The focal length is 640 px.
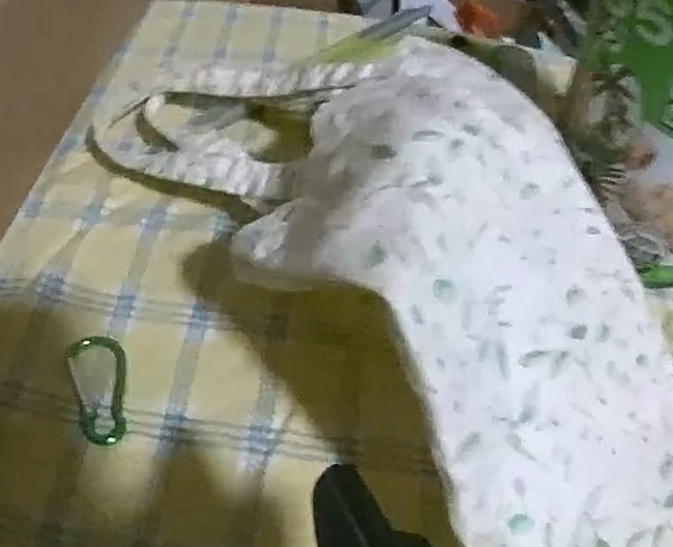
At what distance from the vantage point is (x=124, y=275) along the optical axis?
0.795ft

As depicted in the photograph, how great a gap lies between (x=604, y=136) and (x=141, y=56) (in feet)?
0.85

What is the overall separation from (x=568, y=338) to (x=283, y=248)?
100 millimetres

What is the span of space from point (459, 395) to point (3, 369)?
0.16 m

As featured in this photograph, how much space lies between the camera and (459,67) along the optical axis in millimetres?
250

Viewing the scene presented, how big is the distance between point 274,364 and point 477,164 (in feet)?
0.32

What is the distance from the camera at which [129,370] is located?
0.21 metres

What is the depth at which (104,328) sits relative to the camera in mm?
224

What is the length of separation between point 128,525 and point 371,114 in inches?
5.93

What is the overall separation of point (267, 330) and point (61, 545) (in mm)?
106

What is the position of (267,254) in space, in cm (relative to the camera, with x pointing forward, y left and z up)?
(18.5, 2.0, 0.6)

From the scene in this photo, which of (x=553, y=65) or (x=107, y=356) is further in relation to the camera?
(x=553, y=65)

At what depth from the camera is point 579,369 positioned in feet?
0.66

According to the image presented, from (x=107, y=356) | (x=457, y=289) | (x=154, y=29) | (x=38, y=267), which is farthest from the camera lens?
(x=154, y=29)

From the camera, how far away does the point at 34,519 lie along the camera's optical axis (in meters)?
0.17

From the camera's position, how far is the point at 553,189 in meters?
0.23

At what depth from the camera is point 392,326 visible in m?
0.15

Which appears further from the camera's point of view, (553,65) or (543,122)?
(553,65)

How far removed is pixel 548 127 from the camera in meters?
0.24

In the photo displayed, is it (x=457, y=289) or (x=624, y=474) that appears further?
(x=624, y=474)

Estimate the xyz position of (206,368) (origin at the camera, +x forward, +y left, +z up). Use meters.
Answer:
(0.220, 0.045, -0.033)

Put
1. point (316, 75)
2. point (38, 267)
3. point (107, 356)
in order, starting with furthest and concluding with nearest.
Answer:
point (316, 75), point (38, 267), point (107, 356)

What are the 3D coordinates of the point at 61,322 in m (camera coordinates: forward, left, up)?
(0.223, 0.103, -0.018)
